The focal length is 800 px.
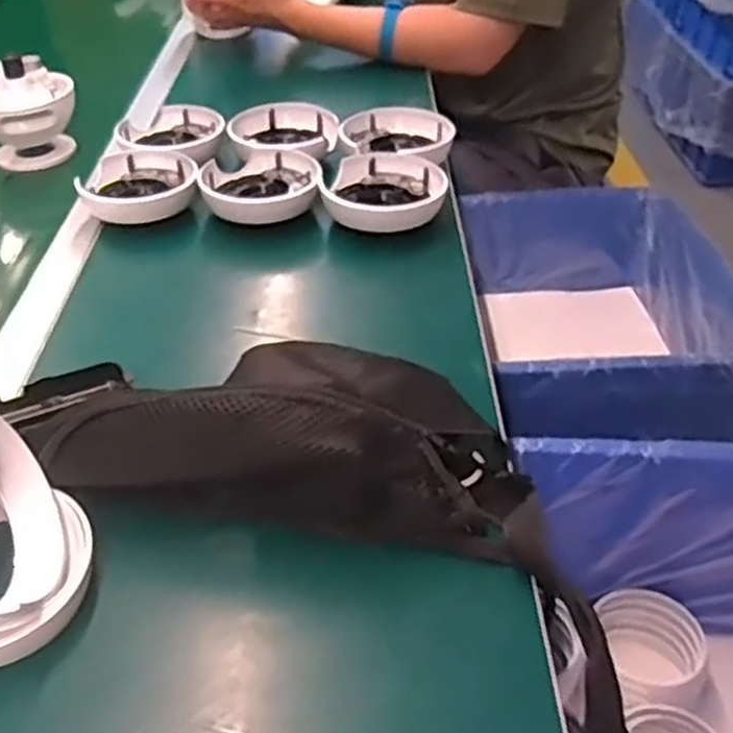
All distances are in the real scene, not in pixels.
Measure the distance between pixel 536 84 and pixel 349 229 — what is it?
0.593m

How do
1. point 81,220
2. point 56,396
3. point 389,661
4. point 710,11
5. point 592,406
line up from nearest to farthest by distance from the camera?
point 389,661 → point 56,396 → point 81,220 → point 592,406 → point 710,11

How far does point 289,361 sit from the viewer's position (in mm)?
510

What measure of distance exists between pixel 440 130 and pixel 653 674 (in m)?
0.625

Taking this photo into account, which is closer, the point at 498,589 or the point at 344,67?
the point at 498,589

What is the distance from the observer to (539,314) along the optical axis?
1.272 meters

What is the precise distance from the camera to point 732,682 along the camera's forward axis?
0.884m

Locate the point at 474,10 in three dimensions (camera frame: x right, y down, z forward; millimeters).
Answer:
(138, -463, 1082)

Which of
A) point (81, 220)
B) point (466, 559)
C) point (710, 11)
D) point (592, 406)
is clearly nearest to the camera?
point (466, 559)

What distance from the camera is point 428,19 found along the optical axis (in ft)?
3.558

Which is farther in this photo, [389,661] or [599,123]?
[599,123]

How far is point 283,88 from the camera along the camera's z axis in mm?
1200

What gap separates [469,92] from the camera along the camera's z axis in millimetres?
1252

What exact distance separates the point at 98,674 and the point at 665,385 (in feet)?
2.241

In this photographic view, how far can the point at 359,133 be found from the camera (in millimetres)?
872

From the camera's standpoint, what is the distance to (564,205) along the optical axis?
122.7cm

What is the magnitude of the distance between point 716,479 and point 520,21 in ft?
2.112

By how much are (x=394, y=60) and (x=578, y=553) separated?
0.697 metres

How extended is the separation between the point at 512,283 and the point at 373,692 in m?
1.004

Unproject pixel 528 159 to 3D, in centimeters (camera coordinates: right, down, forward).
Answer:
(24.3, -31.8, 127.5)

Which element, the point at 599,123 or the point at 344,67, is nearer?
the point at 344,67

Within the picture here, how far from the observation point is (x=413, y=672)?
1.355 ft

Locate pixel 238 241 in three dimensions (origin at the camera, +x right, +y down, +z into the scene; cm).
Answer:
(-12.6, -12.2, 77.9)
